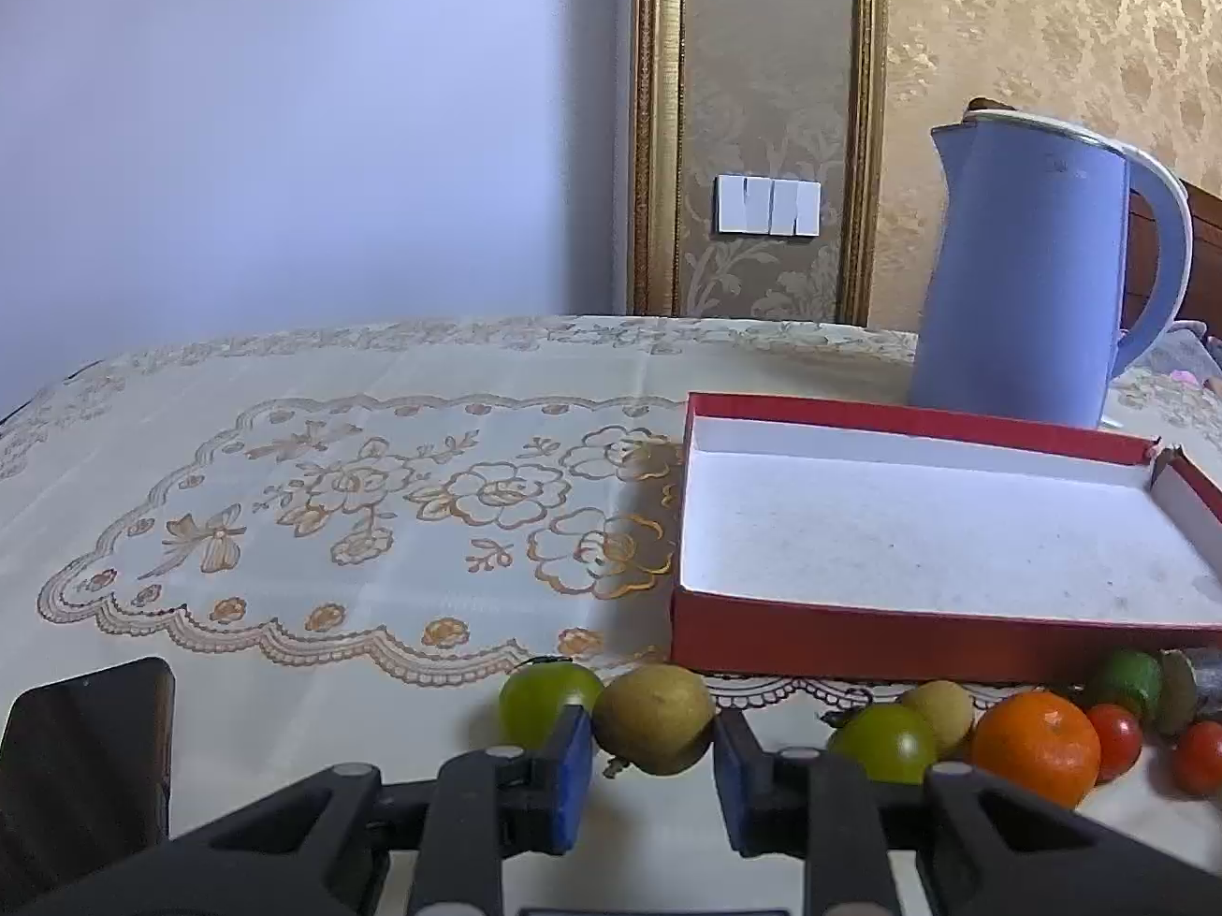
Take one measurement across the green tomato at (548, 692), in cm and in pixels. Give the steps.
Actual size ≈ 3.0 cm
Edge pixels: (502, 727), (584, 666)
Size in the image = √((584 − 502)² + (727 − 666)²) = 102 px
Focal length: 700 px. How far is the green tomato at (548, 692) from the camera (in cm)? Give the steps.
Depth = focal length × actual size / size in the image = 700 × 3.0 / 102 = 20.6 cm
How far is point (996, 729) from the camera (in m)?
0.184
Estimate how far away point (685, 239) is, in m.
0.964
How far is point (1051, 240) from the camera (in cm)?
36.3
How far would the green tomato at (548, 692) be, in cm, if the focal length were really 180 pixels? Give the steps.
Depth = focal length × actual size / size in the image = 180 × 3.0 / 102 = 5.3 cm
